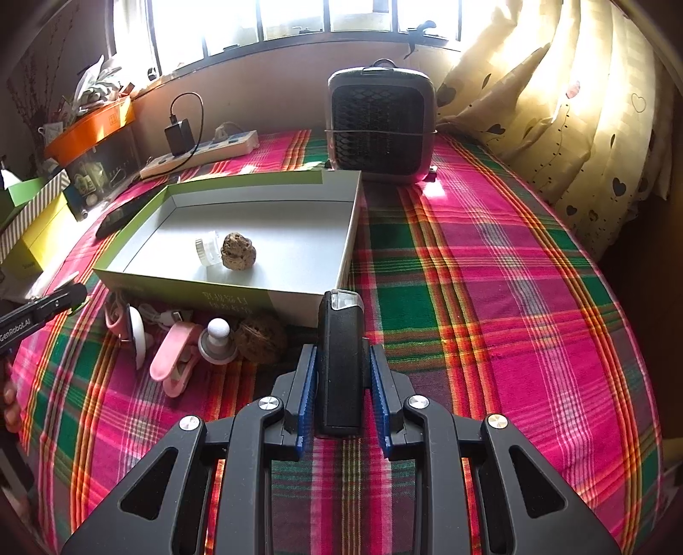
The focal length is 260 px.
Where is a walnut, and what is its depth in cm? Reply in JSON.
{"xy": [238, 252], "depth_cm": 18.1}
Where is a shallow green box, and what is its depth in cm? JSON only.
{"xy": [171, 290], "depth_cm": 16.0}
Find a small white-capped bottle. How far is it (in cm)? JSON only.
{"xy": [208, 249], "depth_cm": 18.8}
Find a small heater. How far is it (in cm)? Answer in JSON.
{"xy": [382, 124], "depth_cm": 22.5}
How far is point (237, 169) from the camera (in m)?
0.346
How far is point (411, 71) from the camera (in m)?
0.189
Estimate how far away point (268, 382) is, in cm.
14.1
